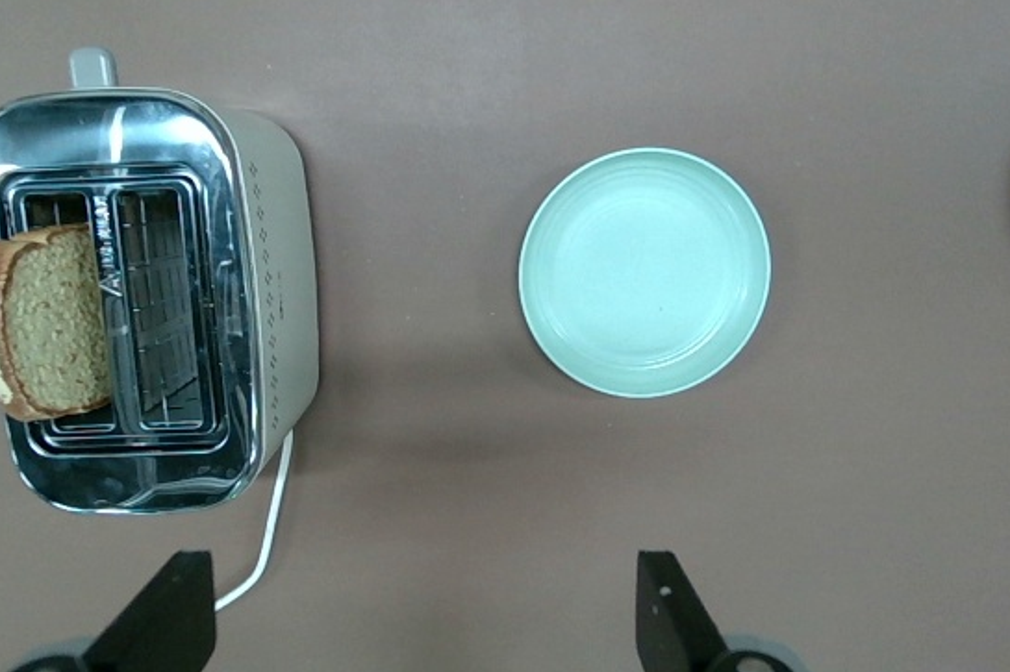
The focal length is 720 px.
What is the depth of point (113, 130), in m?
0.390
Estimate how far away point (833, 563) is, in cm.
63.0
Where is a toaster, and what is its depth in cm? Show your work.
Pixel: (184, 186)
Opposite edges: (125, 88), (178, 509)
Apparent size = √((178 − 125)² + (509 − 88)²) = 424 px
Actual size ≈ 24.5 cm
Distance from the camera = focal length × actual size / apparent size = 720 × 24.5 / 424 = 41.6 cm
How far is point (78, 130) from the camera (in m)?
0.390
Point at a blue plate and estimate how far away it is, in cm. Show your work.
Pixel: (645, 260)
Opposite edges: (519, 273), (770, 273)
Apparent size = 770 − 519 = 251 px
Actual size ≈ 19.9 cm
Distance from the camera = focal length × actual size / apparent size = 720 × 19.9 / 251 = 57.1 cm
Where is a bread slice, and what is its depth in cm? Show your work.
Pixel: (36, 313)
Opposite edges: (25, 233), (50, 417)
Apparent size = √((50 − 25)² + (417 − 233)²) = 186 px
Actual size ≈ 10.0 cm
Distance from the camera = focal length × actual size / apparent size = 720 × 10.0 / 186 = 38.7 cm
